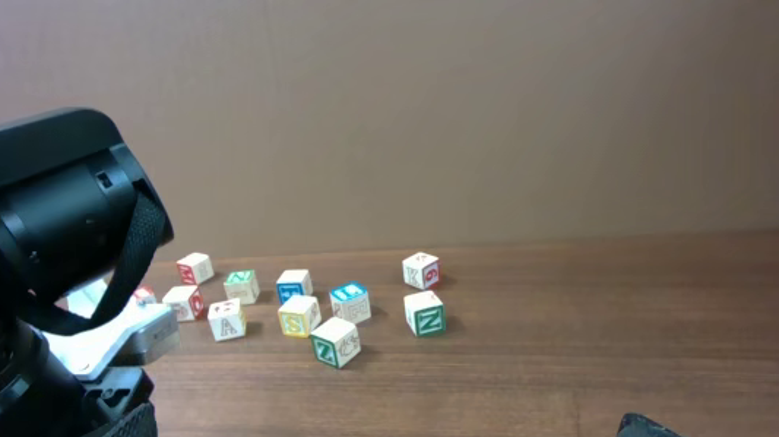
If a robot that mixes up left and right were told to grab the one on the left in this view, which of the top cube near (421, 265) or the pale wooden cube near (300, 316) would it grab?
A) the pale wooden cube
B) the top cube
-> B) the top cube
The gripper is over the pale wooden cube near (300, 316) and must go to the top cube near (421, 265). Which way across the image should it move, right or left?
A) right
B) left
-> A) right
